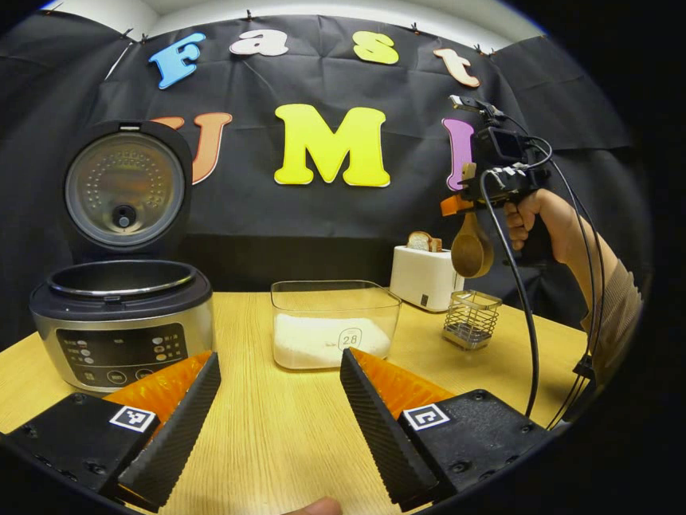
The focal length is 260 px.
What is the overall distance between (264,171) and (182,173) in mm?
354

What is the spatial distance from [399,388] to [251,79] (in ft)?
3.000

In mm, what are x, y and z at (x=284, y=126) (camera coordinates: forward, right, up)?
(618, -149, 426)

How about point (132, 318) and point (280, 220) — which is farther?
point (280, 220)

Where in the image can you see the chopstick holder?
(472, 319)

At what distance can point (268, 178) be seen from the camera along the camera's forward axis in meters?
0.631

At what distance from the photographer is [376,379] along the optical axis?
0.111 m

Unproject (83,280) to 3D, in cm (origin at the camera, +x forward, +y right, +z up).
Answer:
(18.6, -31.5, -3.8)

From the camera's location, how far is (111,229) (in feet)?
0.822

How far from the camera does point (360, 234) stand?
705mm

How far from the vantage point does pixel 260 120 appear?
0.606m

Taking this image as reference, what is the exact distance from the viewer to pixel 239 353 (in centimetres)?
33.5

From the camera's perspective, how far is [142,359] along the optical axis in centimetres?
14.4

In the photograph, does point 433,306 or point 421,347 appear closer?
point 421,347

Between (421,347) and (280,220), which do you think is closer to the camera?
(421,347)

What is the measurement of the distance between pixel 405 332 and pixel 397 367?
368 millimetres

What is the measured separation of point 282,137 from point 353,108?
244 millimetres

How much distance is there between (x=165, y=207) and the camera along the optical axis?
0.307 m
